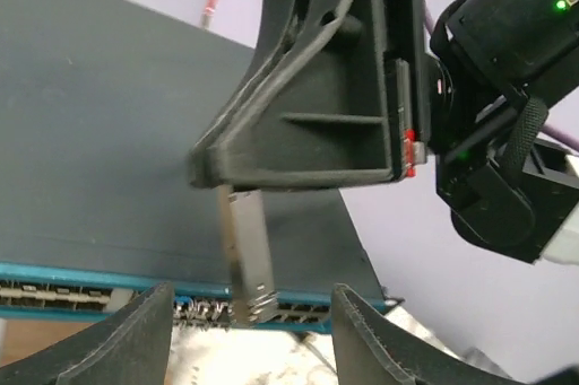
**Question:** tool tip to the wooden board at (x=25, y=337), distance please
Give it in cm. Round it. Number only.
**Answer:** 40

